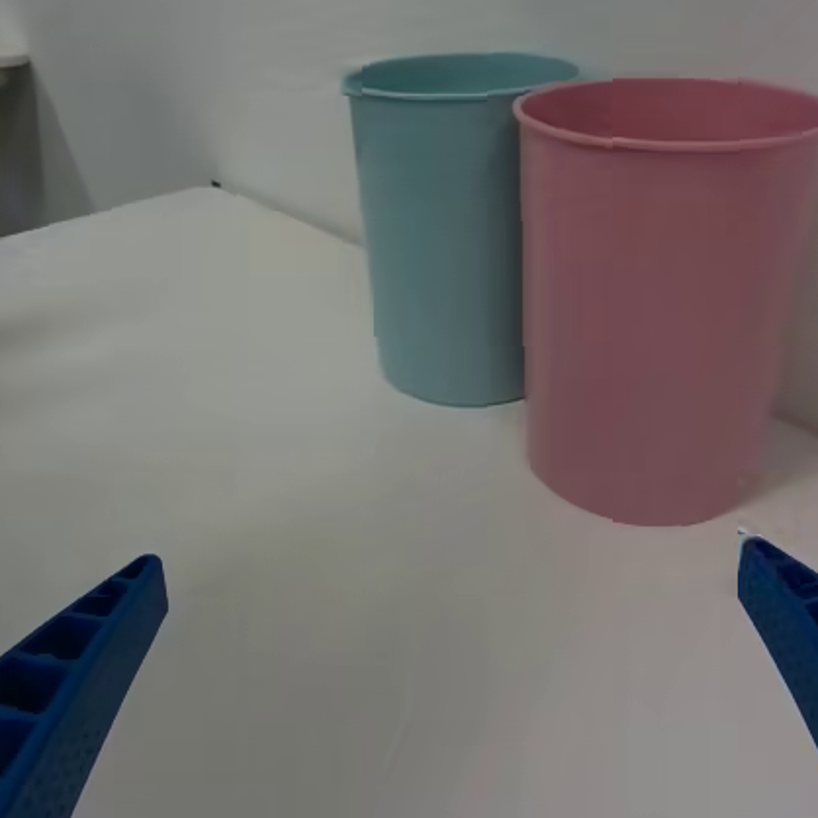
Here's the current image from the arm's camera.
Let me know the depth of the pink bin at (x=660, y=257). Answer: 0.364m or so.
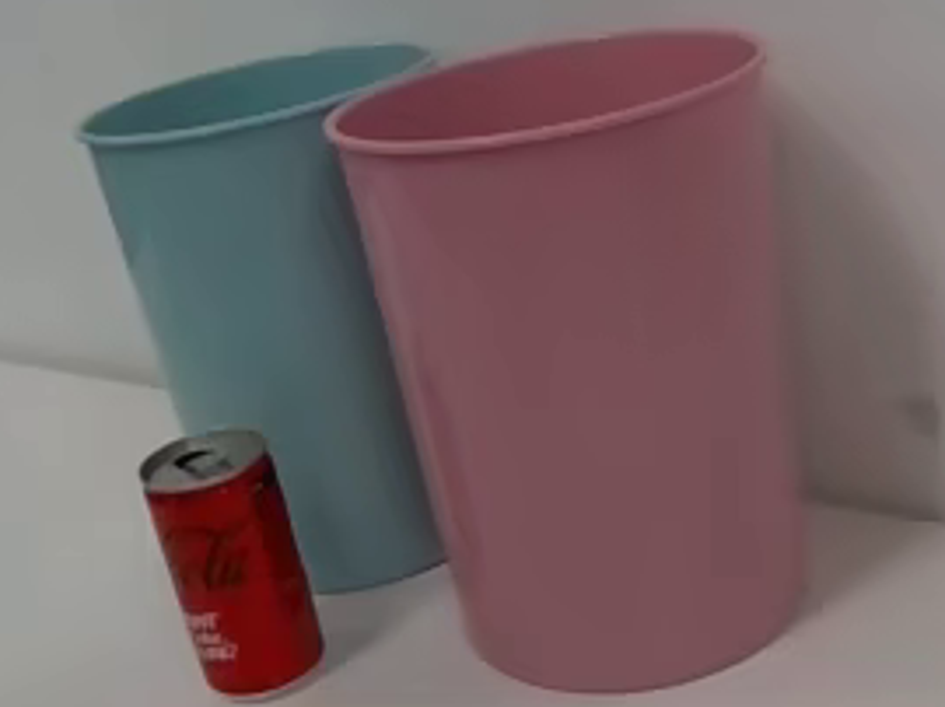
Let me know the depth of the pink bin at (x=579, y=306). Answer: 0.463m or so.
